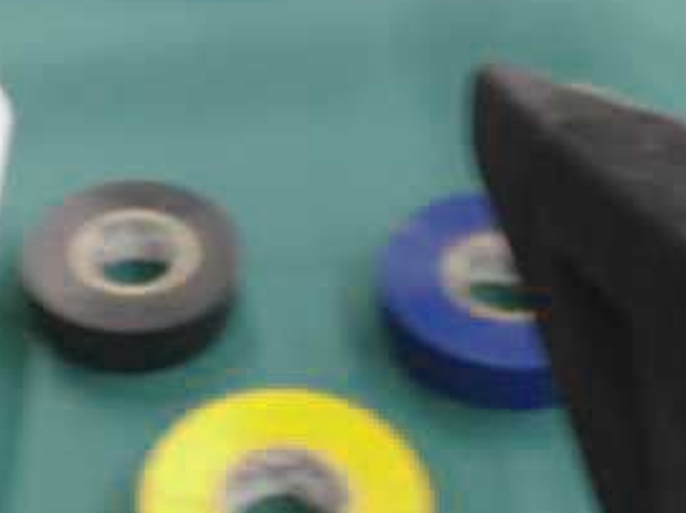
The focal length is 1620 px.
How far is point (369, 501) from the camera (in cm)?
43.2
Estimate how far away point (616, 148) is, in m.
0.132
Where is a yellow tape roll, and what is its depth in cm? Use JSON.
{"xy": [240, 450], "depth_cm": 44.5}
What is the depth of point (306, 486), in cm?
44.7
